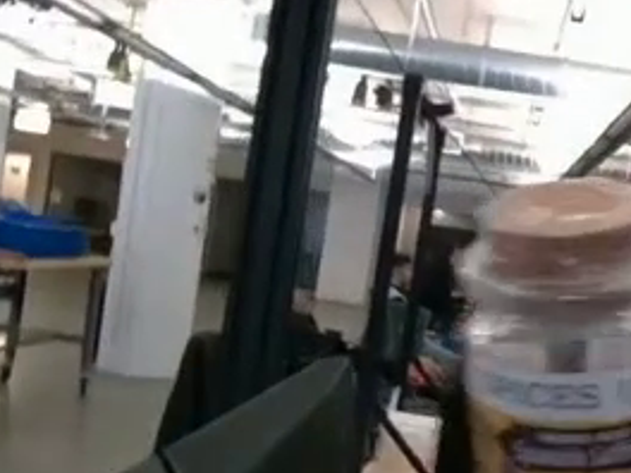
From where the picture was taken, point (x=166, y=70) is about 583 centimeters away.
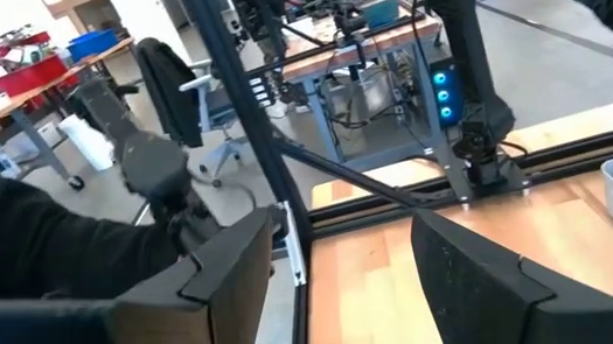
From where the picture was taken, point (x=551, y=229) is about 59 centimeters away.
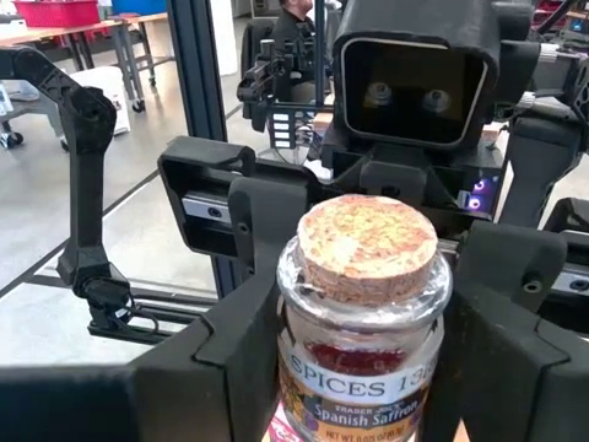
From where the picture was taken, point (x=448, y=422) is about 9 centimeters away.
